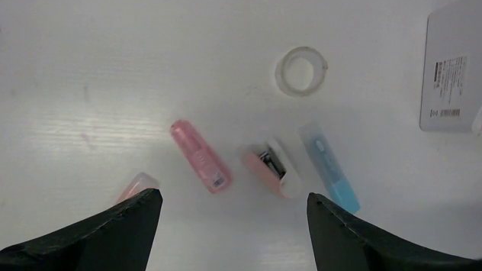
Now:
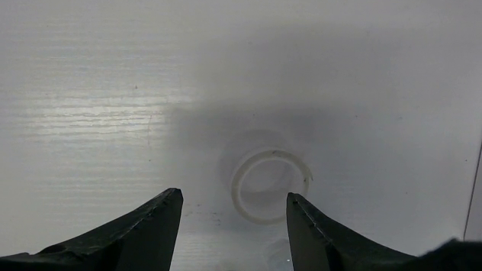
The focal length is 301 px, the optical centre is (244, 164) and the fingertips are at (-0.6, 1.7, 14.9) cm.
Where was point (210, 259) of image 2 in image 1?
[262, 127]
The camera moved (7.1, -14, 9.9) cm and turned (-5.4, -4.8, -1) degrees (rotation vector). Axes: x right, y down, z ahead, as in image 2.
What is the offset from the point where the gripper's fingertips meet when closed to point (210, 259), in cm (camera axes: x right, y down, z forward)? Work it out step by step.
Match in image 1: (262, 127)
Lens distortion: small
Corrected for the turn = (262, 127) rotated by (5.4, 4.8, 1) degrees = (289, 98)
Disparity in y = 98 − 259 = -161 px
Pixels from centre = 98 − 164 = -66 px
Depth = (focal length × move down − pixels from centre × move ahead) / disparity = (301 × (-14) − (-66) × 9.9) / (-161) = (-4214 − (-653.4)) / (-161) = -3560.6 / (-161) = 22.1 cm
Right of the camera = (x − centre x) × depth / focal length = (210 − 244) × 22.1 / 301 = -2.5 cm
Down from the camera = (y − centre y) × depth / focal length = (259 − 164) × 22.1 / 301 = 7.0 cm
Offset = (right, down, depth) − fingertips = (-2.5, 7.0, 22.1) − (-0.6, 1.7, 14.9) = (-1.9, 5.3, 7.2) cm
Between the fingers? no
